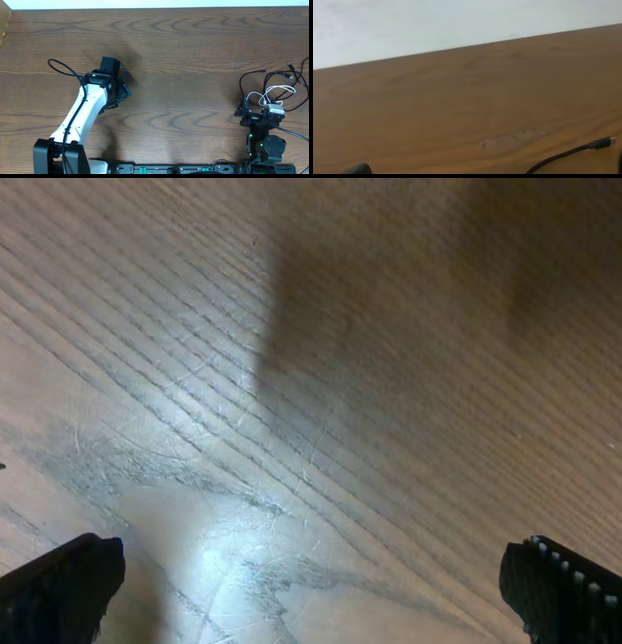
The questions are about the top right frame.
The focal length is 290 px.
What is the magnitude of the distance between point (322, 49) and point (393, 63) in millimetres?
135

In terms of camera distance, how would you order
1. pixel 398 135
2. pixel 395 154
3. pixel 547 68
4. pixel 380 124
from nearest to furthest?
pixel 395 154 < pixel 398 135 < pixel 380 124 < pixel 547 68

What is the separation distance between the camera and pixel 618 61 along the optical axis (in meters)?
0.469

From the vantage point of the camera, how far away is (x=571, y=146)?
0.327 metres

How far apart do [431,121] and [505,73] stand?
0.155 metres

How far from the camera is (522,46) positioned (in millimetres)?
582

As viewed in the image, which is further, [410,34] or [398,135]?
[410,34]

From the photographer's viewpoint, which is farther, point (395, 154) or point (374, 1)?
point (374, 1)

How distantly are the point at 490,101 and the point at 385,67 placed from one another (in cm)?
25.7

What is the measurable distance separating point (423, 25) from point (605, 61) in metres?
0.352

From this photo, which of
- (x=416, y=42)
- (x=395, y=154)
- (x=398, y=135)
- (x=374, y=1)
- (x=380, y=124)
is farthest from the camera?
(x=416, y=42)

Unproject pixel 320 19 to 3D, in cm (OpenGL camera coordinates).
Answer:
(-26.6, 12.5, -58.3)

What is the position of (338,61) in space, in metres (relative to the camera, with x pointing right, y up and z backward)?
(-0.253, 0.051, -0.628)

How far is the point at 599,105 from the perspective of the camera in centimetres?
38.0

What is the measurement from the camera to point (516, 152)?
1.107 feet

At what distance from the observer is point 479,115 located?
1.358 feet

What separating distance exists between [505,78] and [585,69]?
0.451 ft

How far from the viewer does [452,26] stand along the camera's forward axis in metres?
0.596

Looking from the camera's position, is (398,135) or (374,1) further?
(374,1)

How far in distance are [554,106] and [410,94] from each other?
237mm

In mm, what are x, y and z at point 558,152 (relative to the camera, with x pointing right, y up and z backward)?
(106, -75, -325)

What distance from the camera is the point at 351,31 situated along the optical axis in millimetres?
597

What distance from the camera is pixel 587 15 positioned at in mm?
592
